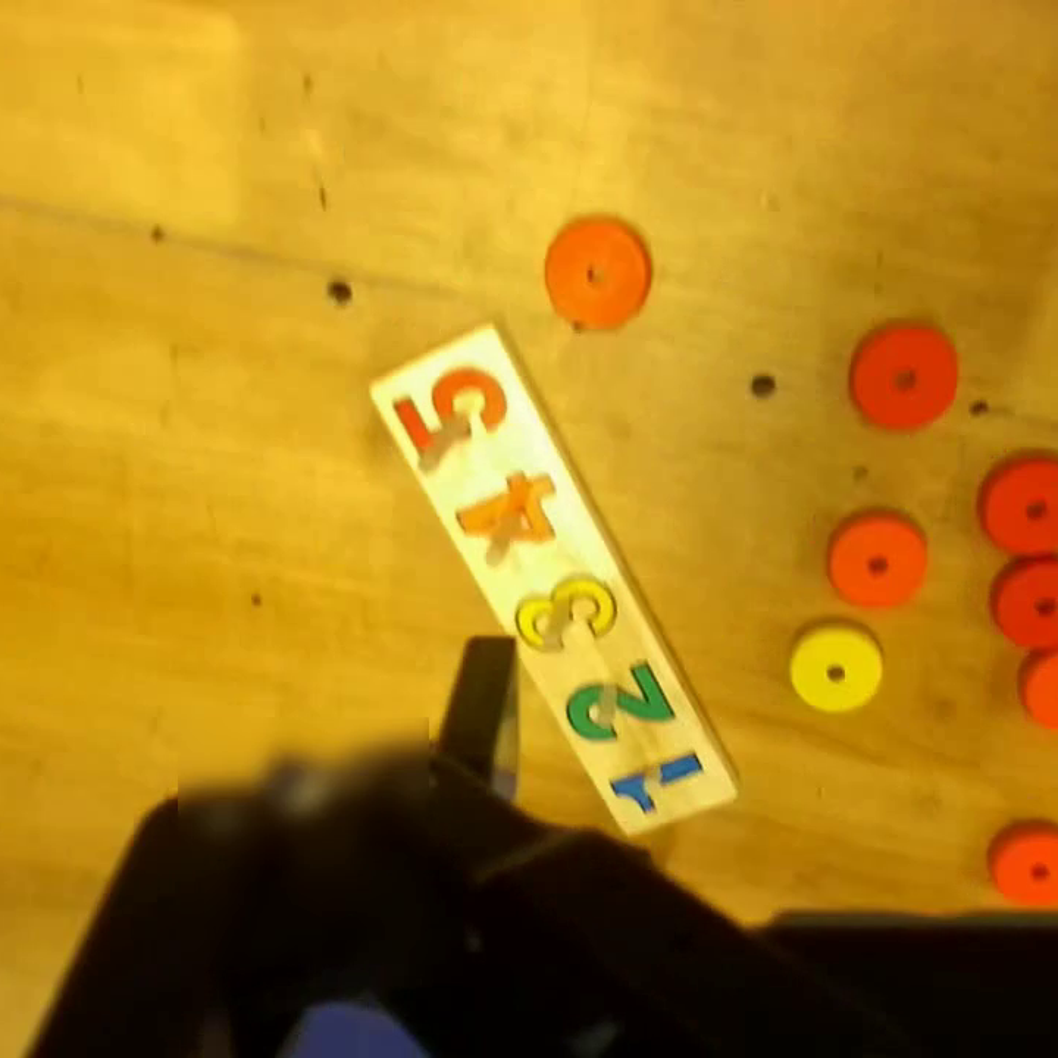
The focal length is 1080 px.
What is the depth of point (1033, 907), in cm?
45.8
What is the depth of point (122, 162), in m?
0.388
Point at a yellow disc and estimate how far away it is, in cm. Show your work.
Pixel: (835, 670)
Edges: (789, 667), (882, 667)
Size in the image = 882 - 789 = 93 px
True size ~ 3.6 cm
Depth = focal length * true size / size in the image = 1080 * 3.6 / 93 = 41.8 cm
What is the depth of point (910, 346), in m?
0.376
